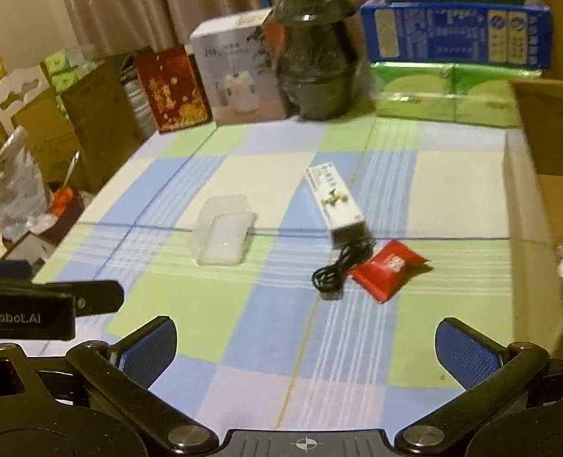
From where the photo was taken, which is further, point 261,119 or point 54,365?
point 261,119

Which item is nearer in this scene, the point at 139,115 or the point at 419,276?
the point at 419,276

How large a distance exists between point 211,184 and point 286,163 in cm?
10.9

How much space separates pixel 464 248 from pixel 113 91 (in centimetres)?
136.1

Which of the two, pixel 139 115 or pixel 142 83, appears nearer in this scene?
pixel 142 83

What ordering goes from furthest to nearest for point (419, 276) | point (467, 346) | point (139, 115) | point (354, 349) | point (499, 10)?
point (139, 115) → point (499, 10) → point (419, 276) → point (354, 349) → point (467, 346)

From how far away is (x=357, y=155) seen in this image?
53.0cm

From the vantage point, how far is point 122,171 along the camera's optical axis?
653mm

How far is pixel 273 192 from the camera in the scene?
0.511 m

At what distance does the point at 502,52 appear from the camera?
1.454 feet

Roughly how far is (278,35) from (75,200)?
82.5 cm

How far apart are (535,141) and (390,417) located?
346mm

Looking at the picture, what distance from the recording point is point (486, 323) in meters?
0.297

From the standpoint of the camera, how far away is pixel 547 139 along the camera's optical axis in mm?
380

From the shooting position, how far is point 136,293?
0.420 metres

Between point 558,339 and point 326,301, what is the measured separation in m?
0.225

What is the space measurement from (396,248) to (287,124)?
0.353m

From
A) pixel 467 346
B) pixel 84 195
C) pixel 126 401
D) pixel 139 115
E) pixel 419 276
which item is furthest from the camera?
pixel 139 115

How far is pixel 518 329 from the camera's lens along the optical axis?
0.844ft

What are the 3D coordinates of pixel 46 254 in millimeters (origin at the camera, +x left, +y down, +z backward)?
(610, 67, -913)

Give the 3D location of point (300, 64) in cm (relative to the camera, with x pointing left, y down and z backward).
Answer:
(-2.6, -24.6, -56.6)

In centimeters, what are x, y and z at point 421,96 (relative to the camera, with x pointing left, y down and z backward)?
(-20.3, -19.4, -53.9)

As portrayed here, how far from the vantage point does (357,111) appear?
63.0 cm
